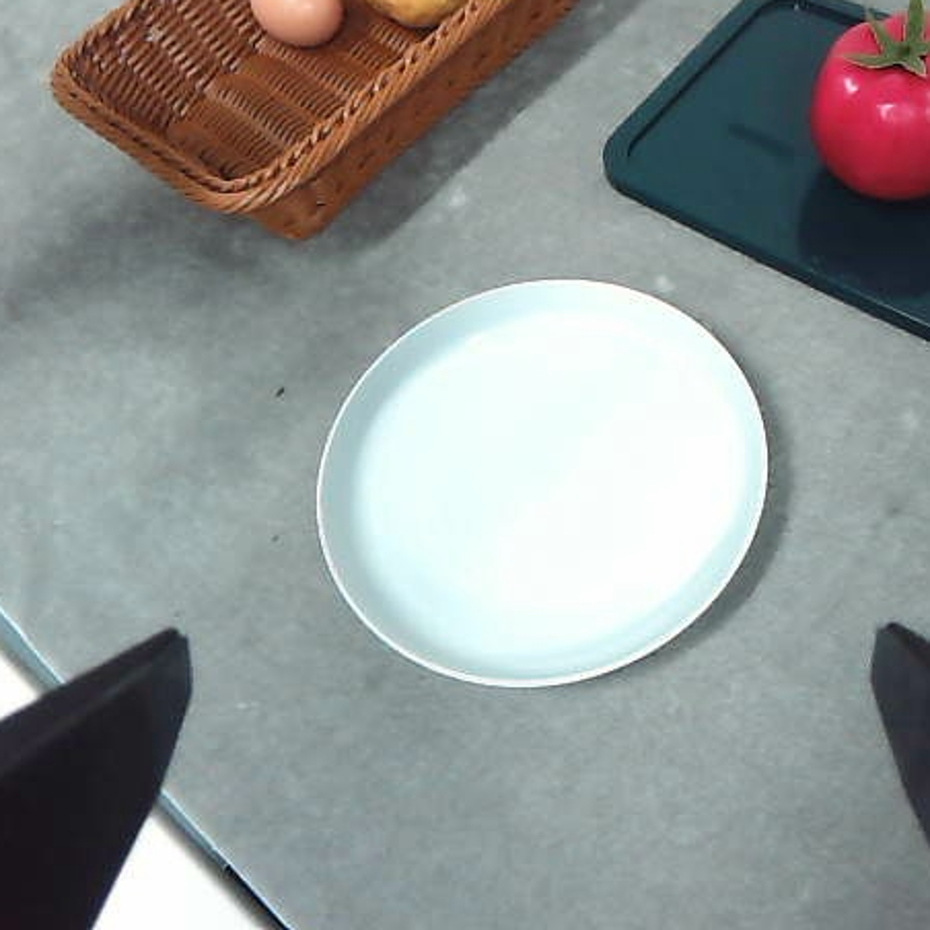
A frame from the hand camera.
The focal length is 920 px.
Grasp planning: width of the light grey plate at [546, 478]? 18.5 cm
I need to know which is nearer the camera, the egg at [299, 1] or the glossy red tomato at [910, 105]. The glossy red tomato
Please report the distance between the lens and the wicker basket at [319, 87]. 53.4 cm
